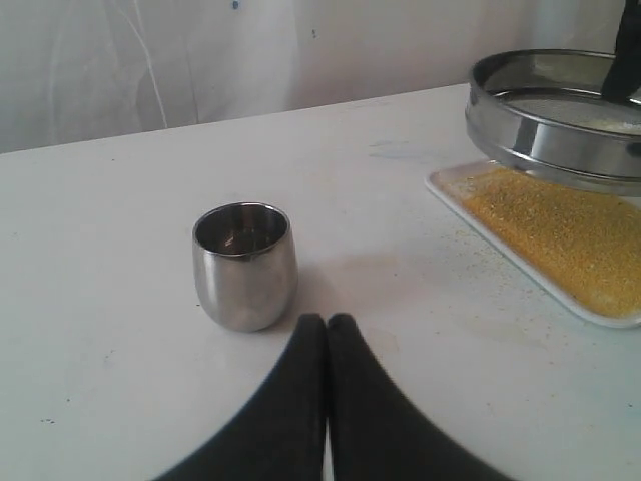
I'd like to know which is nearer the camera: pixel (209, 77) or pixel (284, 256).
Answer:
pixel (284, 256)
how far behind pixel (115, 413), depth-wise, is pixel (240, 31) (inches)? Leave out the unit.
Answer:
16.9
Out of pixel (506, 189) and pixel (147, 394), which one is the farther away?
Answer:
pixel (506, 189)
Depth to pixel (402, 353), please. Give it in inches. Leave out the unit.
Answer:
13.1
